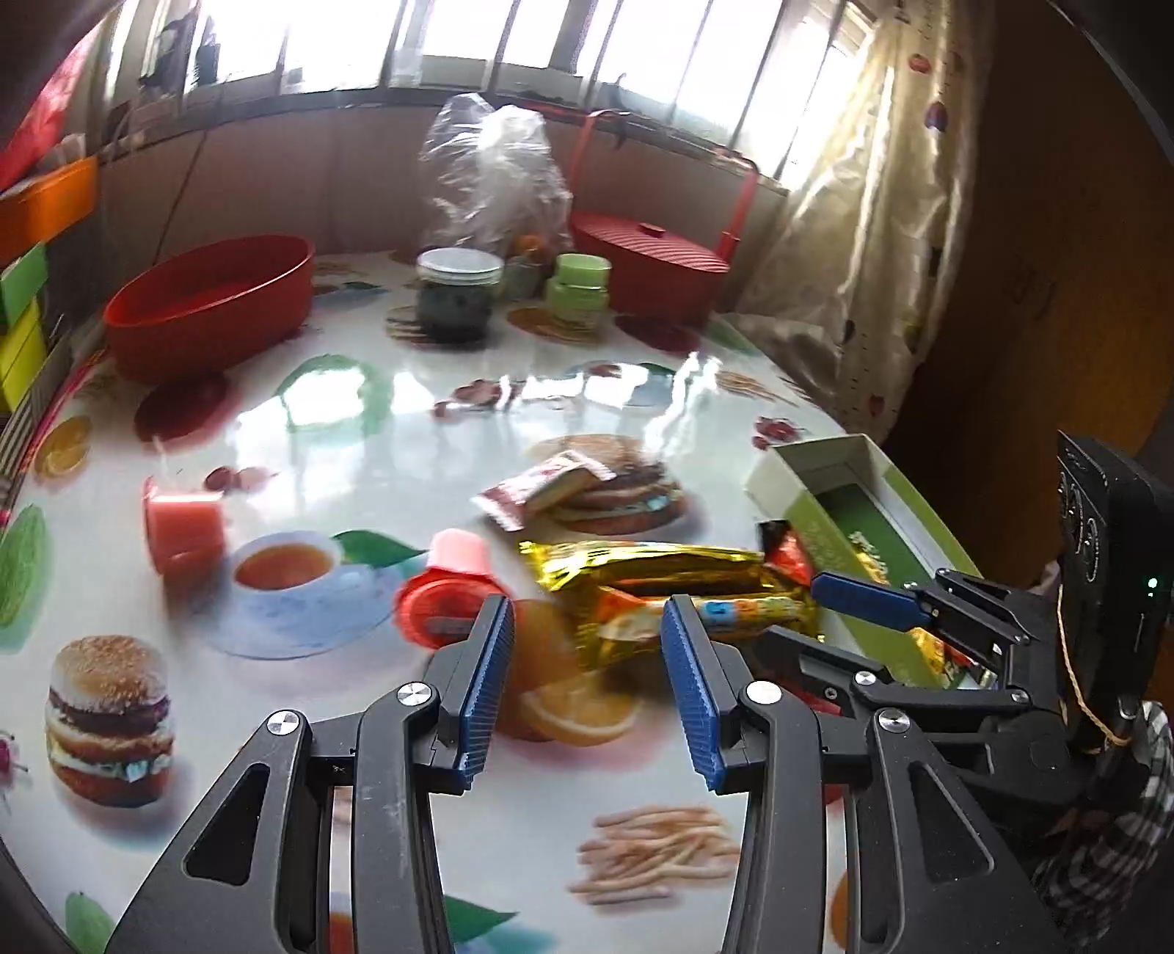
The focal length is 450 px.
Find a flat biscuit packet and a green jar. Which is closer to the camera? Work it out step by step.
Flat biscuit packet: pixel (547, 485), depth ≈ 22.9 cm
Green jar: pixel (580, 283), depth ≈ 38.0 cm
Comparison: 22.9 < 38.0
Closer: flat biscuit packet
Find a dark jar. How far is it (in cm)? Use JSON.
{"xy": [459, 294], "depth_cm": 32.8}
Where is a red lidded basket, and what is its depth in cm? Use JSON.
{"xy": [650, 265], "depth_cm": 43.0}
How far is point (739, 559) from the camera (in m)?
0.22
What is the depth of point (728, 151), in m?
0.58
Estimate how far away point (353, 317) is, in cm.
33.8
